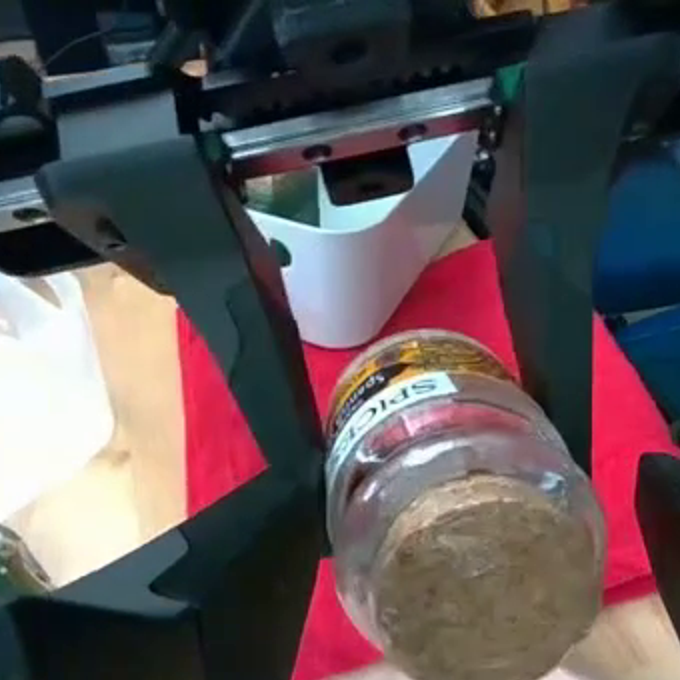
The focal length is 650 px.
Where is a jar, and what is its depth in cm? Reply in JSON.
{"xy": [451, 503], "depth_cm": 8.4}
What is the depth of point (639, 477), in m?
0.10
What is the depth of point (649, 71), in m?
0.11
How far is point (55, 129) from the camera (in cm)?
11.7
